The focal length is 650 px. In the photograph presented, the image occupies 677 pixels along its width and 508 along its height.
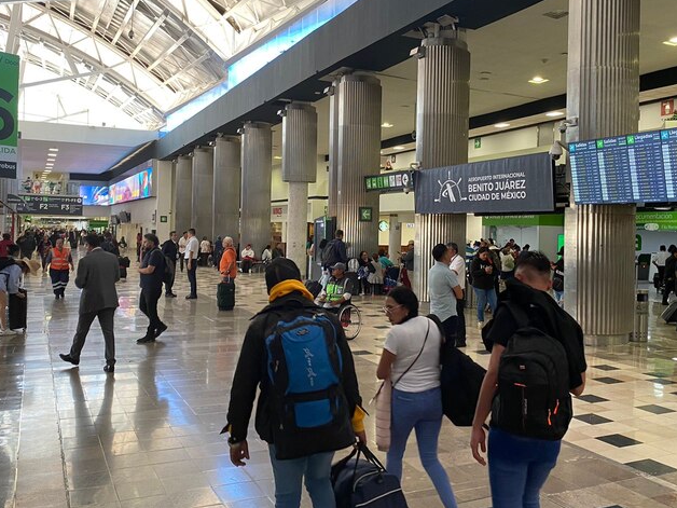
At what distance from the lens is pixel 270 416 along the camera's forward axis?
2.71 metres

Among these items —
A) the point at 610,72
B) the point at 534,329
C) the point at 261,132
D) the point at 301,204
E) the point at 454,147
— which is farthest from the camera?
the point at 261,132

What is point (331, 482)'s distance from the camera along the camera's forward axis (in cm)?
295

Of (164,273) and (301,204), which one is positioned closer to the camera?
(164,273)

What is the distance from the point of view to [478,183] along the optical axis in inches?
494

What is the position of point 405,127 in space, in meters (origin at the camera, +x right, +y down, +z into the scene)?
(2.99, -5.60, 28.59)

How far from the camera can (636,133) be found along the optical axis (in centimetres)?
916

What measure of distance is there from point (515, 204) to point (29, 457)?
8.92 meters

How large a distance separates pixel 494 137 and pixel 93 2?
864 inches

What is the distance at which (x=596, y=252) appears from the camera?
9.58 meters

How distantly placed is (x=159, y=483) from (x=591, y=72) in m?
8.29

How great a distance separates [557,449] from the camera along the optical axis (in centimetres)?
263

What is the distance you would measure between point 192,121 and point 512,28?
21.7 meters

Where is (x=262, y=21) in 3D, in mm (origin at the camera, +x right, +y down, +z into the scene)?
(-2853, -8759, 24220)

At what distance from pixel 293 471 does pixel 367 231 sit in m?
15.4

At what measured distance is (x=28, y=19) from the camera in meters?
38.4

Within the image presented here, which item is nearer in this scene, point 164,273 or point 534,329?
point 534,329

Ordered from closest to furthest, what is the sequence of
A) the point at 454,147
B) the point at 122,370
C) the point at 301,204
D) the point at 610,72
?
the point at 122,370
the point at 610,72
the point at 454,147
the point at 301,204

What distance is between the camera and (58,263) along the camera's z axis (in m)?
15.7

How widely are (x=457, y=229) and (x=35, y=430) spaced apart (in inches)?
406

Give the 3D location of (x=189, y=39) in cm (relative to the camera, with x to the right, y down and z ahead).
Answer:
(-664, -956, 2879)

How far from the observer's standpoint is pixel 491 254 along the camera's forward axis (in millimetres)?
13092

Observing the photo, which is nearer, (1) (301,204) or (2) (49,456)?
(2) (49,456)
